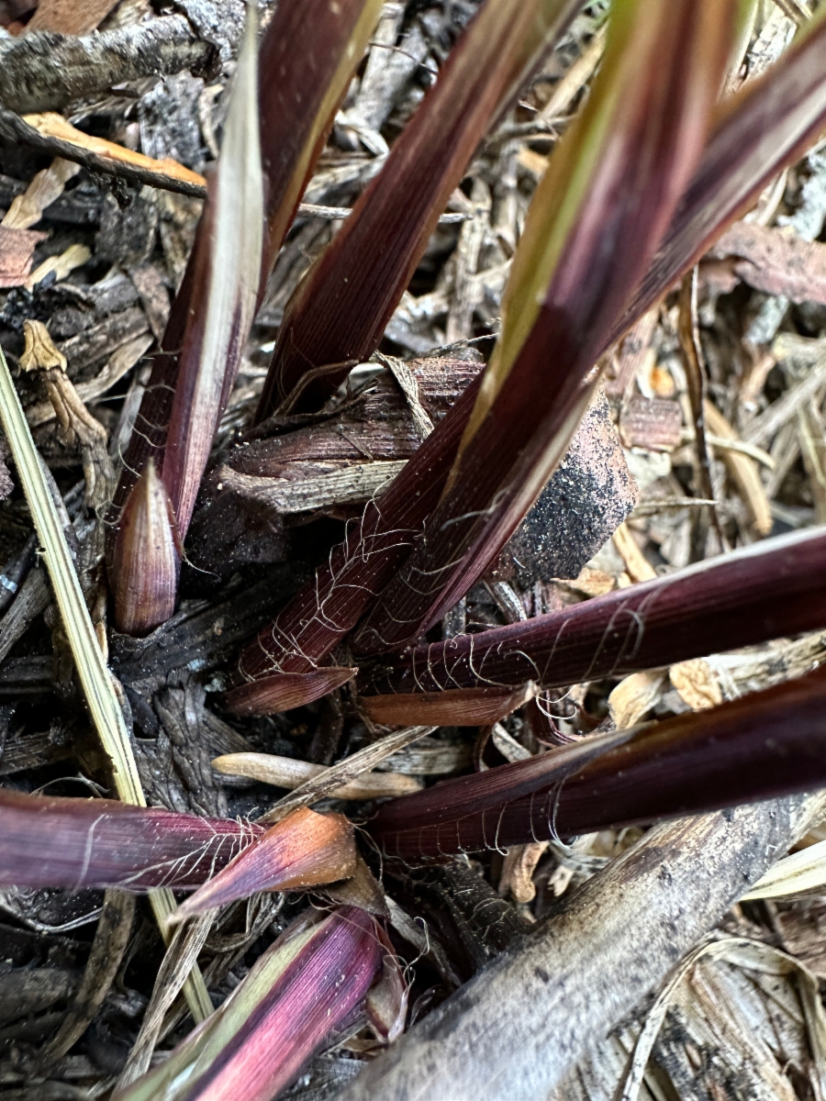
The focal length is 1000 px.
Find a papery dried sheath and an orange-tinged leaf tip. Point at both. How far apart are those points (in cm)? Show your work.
Papery dried sheath: at (144, 556), depth ~ 5.7 cm
Orange-tinged leaf tip: at (282, 862), depth ~ 5.4 cm
Difference across the image ~ 1.8 cm
Depth difference = 5.7 - 5.4 = 0.3 cm
Distance = sqrt(difference across the image**2 + depth difference**2) = sqrt(1.8**2 + 0.3**2) = 1.8 cm
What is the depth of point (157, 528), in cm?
5.6
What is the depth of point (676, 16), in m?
0.035
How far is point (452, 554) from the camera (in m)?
0.054
